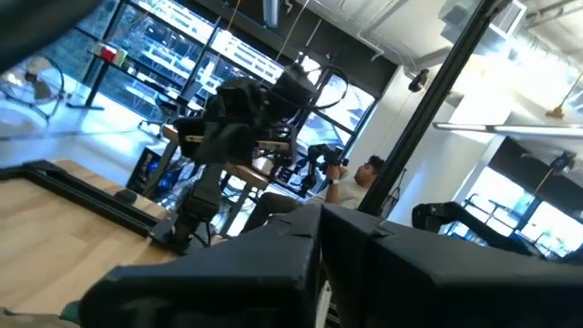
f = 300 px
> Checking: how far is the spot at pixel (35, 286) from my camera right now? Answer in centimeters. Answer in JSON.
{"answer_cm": 43}
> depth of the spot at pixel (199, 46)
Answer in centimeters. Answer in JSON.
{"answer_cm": 449}
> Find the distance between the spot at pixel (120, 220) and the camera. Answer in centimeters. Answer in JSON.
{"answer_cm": 68}
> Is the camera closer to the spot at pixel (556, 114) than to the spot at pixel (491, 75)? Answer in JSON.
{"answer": true}
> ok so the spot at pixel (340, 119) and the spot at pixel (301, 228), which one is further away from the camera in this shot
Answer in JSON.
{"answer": "spot at pixel (340, 119)"}
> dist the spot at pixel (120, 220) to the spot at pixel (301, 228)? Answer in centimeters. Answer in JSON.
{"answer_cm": 74}
